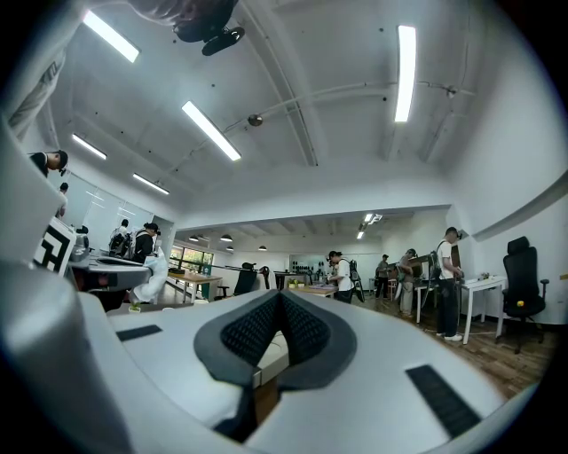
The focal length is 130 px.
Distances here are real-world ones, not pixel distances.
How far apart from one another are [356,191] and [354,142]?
1.01m

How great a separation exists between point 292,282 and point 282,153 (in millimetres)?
2809

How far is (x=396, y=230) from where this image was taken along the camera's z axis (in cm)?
443.8

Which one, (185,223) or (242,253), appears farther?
(242,253)

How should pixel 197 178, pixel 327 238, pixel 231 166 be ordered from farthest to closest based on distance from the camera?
pixel 327 238 → pixel 197 178 → pixel 231 166

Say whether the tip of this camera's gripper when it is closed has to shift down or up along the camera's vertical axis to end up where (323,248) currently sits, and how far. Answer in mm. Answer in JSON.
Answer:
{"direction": "down", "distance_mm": 917}

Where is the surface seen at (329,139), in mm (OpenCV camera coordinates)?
(929, -1689, 2304)

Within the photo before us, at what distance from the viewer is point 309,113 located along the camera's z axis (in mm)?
1799

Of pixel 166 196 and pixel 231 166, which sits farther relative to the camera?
pixel 166 196

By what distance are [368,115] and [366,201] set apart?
5.018 feet

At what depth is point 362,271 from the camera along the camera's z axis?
5.29 m

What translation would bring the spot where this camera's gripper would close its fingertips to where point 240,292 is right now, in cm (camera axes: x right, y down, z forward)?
(-79.6, 121.7, 221.6)

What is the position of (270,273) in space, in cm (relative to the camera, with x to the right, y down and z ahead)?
(-19.1, 75.1, 200.3)

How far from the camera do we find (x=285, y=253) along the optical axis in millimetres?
5557

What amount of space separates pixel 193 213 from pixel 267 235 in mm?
3140

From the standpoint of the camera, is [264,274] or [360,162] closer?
[264,274]

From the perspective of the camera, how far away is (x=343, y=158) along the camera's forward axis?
8.741ft

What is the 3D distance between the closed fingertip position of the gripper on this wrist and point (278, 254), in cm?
553.3

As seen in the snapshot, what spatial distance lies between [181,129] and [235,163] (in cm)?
158.4

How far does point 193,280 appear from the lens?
1902 mm

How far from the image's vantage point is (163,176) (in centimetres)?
361.2

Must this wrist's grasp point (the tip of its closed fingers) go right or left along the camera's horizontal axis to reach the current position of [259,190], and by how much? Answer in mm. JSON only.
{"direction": "left", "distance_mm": 580}

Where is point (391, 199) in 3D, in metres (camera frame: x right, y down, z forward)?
(1.988, -0.476, 2.025)

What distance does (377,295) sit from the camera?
14.667 feet

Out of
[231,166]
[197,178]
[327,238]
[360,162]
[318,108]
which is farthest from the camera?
[327,238]

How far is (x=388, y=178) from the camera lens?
84.43 inches

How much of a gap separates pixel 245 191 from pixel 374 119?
3326mm
